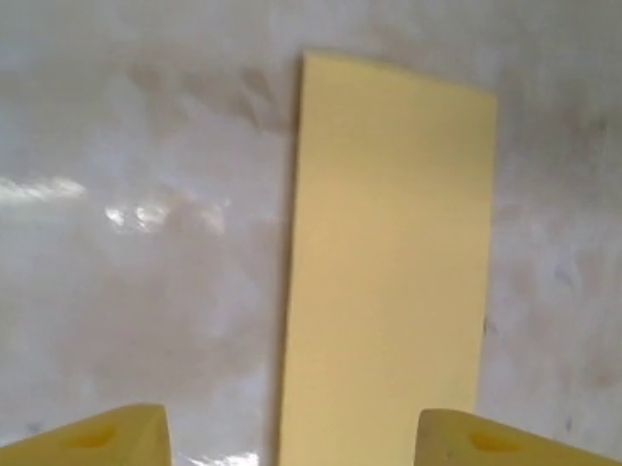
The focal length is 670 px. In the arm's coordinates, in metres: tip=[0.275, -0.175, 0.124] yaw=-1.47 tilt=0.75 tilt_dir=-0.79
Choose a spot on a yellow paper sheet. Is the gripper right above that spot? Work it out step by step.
Yellow paper sheet: at (388, 283)
Where the gripper would land: (61, 316)
Gap right in the picture ≈ 0.118 m
Gap up in the picture ≈ 0.001 m
Picture right, in the arm's axes = (cos(yaw), sin(yaw)) = (cos(-1.47), sin(-1.47)) = (0.101, -0.995)
Picture up, in the arm's axes = (-sin(yaw), cos(yaw)) = (0.995, 0.101)
Move = gap right × picture right + gap up × picture up = 0.118 × (0.101, -0.995) + 0.001 × (0.995, 0.101) = (0.013, -0.117) m
Goal = tip + move = (0.275, -0.175) + (0.013, -0.117) = (0.288, -0.292) m
Length of the move = √(0.013² + (-0.117)²) = 0.118 m
Lined up (within 0.02 m)? 0.118 ≥ 0.02, so no
